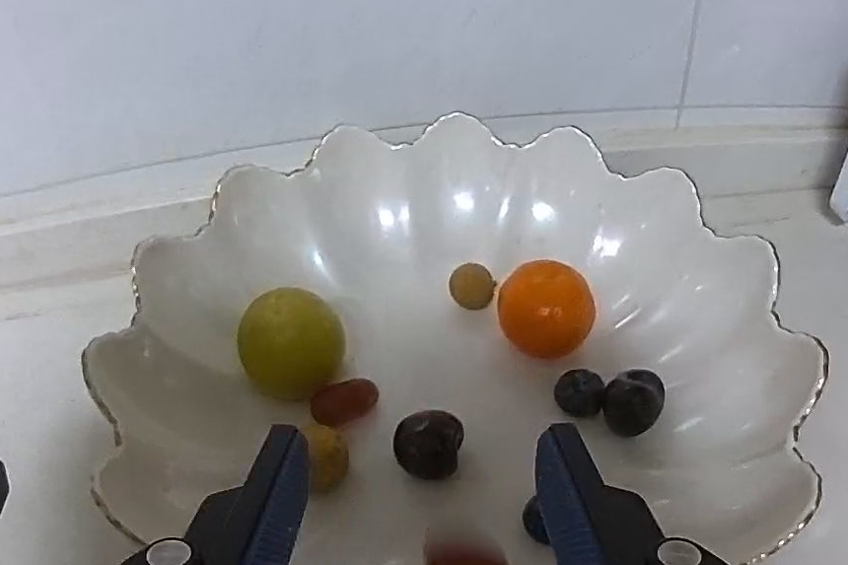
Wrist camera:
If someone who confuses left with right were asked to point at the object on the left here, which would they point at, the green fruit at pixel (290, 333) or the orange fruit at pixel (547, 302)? The orange fruit
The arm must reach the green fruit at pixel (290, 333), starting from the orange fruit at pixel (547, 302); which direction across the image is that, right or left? Left
